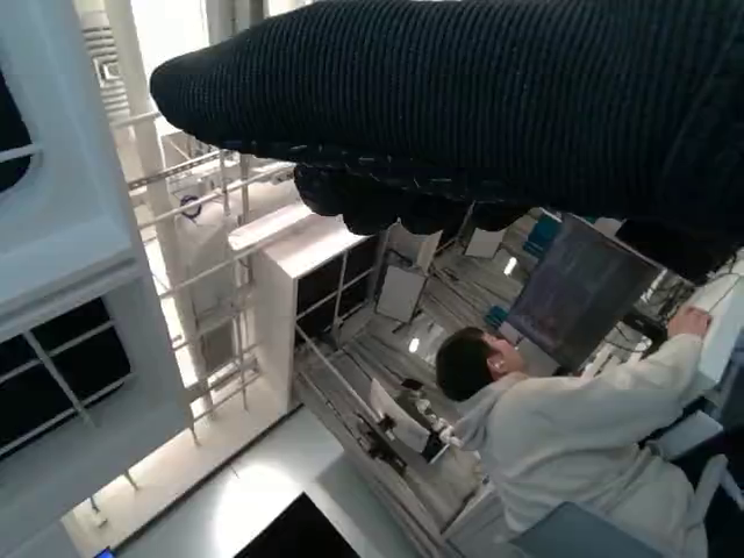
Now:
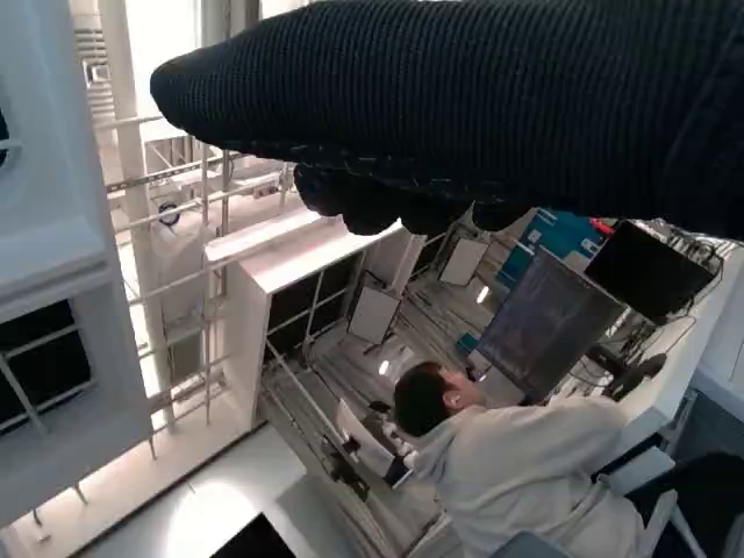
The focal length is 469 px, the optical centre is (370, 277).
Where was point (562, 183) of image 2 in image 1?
on the gripper
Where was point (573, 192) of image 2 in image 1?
on the gripper
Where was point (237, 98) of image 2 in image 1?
on the gripper
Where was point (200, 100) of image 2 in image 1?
on the gripper
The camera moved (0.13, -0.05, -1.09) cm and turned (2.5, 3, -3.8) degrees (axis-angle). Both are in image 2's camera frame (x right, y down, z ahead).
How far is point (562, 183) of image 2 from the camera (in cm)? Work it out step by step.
Same point in image 1: it moves with the camera, so can't triangulate
Estimated depth ≈ 6.1 cm
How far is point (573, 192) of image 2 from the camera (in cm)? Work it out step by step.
Same point in image 1: it moves with the camera, so can't triangulate
Estimated depth ≈ 6.1 cm
